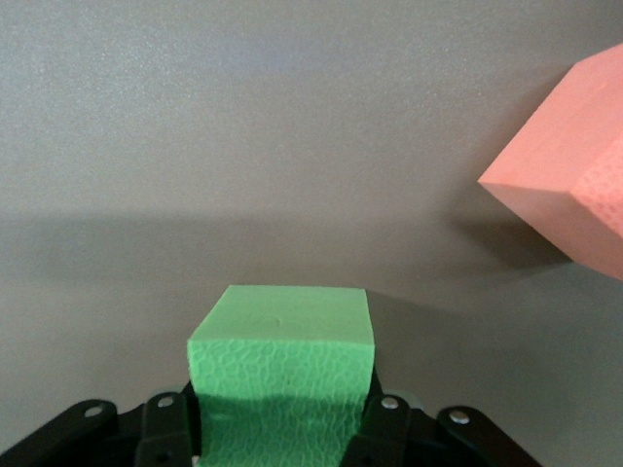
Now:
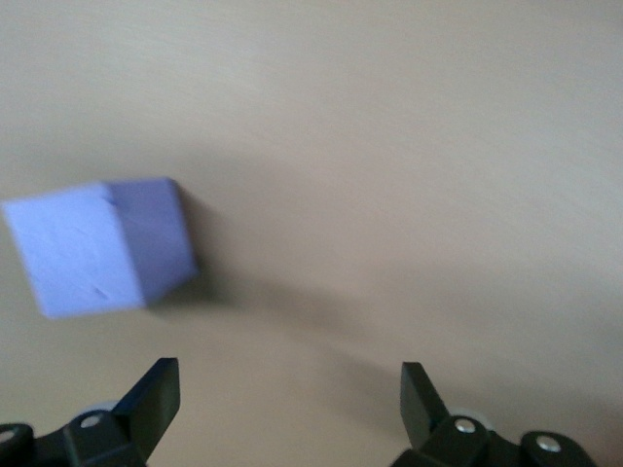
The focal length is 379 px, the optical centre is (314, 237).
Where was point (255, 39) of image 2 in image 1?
out of view
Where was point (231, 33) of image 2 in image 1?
out of view
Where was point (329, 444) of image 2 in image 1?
[44, 217]
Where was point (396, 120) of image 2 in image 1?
out of view
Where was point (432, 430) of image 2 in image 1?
on the gripper
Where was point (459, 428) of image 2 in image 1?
on the gripper
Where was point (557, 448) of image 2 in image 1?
on the gripper
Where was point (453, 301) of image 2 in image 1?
out of view
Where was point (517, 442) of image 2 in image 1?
on the gripper
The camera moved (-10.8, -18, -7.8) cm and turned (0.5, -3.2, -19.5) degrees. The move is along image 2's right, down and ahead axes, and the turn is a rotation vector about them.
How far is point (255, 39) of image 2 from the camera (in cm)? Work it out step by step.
Same point in image 1: out of view, so can't triangulate
Depth: about 20.9 cm
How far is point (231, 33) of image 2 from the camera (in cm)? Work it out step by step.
Same point in image 1: out of view, so can't triangulate
Depth: about 21.0 cm
